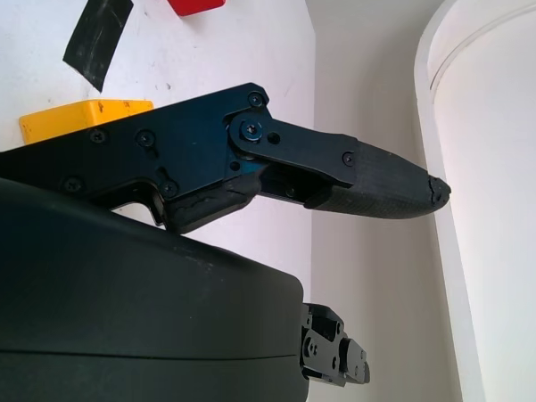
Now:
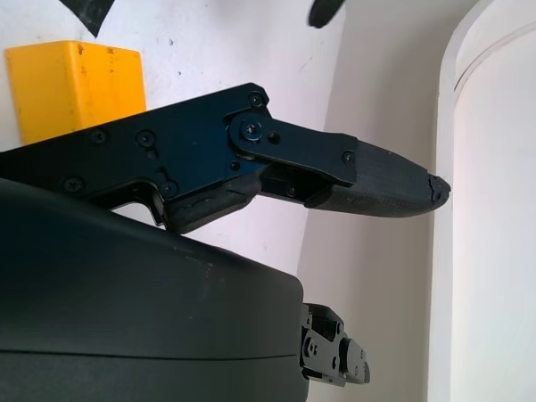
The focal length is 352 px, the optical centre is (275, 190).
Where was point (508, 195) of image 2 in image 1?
[500, 186]
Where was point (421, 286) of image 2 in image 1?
[432, 289]
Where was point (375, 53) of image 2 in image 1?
[348, 68]
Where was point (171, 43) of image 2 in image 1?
[169, 87]
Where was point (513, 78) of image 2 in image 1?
[482, 75]
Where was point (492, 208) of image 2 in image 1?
[487, 201]
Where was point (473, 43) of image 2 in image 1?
[439, 47]
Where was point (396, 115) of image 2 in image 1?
[378, 124]
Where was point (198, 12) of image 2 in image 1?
[189, 54]
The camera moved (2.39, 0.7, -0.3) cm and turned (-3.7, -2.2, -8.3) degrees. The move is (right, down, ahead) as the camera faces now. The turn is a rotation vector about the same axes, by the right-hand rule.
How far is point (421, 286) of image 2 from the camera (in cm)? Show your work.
Same point in image 1: (432, 289)
Lens distortion: small
Without the rotation = (432, 289) rotated by (3.7, 2.2, 8.3) degrees = (431, 289)
Shift in x = 431 - 421 = 10 px
Pixels from centre = 431 - 275 = 156 px
Depth = (focal length · move right - pixels from centre · move ahead) / shift = (352 · 2.39 - 156 · (-0.3)) / 10 = (841.28 - (-46.8)) / 10 = 888.08 / 10 = 88.8 cm
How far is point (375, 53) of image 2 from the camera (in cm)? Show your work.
Same point in image 1: (348, 68)
Lens distortion: small
Without the rotation = (348, 68) rotated by (3.7, 2.2, 8.3) degrees = (383, 54)
Shift in x = 383 - 375 = 8 px, too small to triangulate
Depth by eye ≈ 110.4 cm
